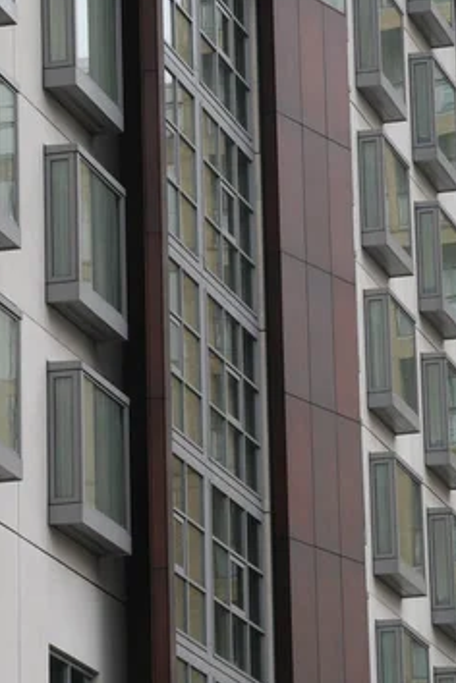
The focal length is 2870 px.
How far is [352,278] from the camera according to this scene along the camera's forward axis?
1602 inches

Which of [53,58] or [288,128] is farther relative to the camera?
[288,128]

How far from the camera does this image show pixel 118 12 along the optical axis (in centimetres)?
3396

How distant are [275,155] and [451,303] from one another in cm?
999

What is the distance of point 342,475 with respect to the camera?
39417 millimetres

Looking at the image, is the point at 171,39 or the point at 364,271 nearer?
the point at 171,39

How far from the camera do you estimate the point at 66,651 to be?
31.0 meters

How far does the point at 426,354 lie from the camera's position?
4655 cm

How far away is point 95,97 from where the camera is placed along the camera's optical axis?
3268cm

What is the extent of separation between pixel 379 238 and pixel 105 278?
11.6m

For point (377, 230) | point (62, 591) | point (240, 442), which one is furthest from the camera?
point (377, 230)

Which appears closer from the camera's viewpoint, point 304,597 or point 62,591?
point 62,591

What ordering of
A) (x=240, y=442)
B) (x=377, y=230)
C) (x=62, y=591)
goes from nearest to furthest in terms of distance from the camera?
(x=62, y=591) → (x=240, y=442) → (x=377, y=230)

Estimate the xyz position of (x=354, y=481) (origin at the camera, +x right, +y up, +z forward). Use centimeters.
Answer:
(175, -194, 3982)

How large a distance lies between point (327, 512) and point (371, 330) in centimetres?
527

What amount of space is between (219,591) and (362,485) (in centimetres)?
516

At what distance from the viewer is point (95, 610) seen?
3195 cm

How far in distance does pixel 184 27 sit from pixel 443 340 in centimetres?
1300

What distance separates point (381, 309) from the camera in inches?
1712

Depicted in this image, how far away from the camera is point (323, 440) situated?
128 feet

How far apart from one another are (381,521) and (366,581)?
90.6 inches

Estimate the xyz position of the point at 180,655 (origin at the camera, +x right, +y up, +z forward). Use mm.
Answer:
(-551, -3655, 33578)

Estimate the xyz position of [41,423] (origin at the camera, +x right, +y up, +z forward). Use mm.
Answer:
(-2003, -882, 30931)
